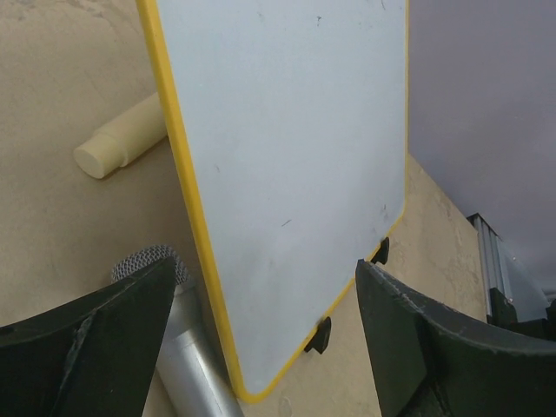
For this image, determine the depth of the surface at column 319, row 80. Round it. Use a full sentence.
Along the camera's viewing axis, the surface at column 319, row 80 is 24 cm out.

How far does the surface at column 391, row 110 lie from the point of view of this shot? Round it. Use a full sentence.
Judging by eye, the surface at column 391, row 110 is 37 cm from the camera.

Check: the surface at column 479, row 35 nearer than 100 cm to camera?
Yes.

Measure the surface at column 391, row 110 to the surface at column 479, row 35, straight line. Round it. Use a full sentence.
A straight line from the surface at column 391, row 110 to the surface at column 479, row 35 would be 32 cm long.

